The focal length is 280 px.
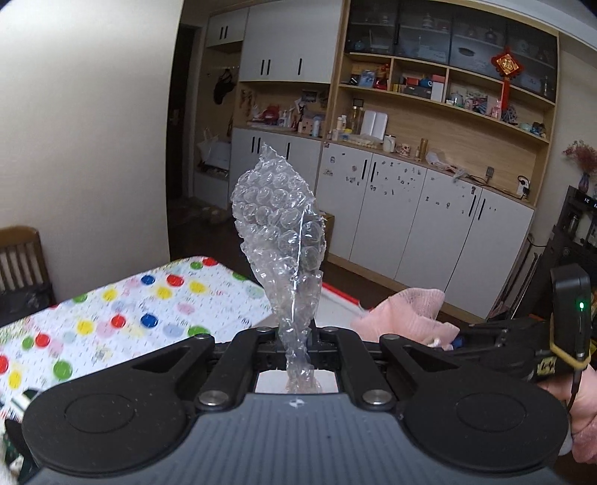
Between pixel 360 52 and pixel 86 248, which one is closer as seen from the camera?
pixel 86 248

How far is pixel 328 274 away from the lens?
213.3 centimetres

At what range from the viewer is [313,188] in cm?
218.7

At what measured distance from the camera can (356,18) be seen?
1.562 meters

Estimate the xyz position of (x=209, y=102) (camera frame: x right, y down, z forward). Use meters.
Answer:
(-0.978, -1.658, 2.744)

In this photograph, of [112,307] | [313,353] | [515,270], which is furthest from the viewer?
[515,270]

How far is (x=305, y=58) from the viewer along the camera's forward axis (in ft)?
6.006

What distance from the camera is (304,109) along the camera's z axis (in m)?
2.339

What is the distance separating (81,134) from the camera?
0.823m

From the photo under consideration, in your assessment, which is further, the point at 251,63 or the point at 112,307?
the point at 251,63

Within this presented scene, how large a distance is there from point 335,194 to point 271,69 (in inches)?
48.18

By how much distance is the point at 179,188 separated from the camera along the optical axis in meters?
3.064

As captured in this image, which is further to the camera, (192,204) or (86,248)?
(192,204)

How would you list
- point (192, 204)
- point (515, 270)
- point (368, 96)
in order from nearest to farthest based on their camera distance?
point (515, 270), point (368, 96), point (192, 204)

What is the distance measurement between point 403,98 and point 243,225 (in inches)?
81.60

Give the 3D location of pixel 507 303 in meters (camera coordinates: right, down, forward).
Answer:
(1.707, 0.440, 1.753)

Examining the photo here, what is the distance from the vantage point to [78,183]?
35.46 inches

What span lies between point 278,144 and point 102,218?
1587 millimetres

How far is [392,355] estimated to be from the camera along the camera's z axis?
0.264ft

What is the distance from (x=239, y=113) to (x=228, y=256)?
4.587 ft

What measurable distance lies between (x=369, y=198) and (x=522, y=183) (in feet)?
4.002

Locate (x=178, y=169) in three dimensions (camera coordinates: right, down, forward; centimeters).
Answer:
(-136.8, -91.8, 295.4)

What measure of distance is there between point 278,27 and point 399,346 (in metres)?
2.601
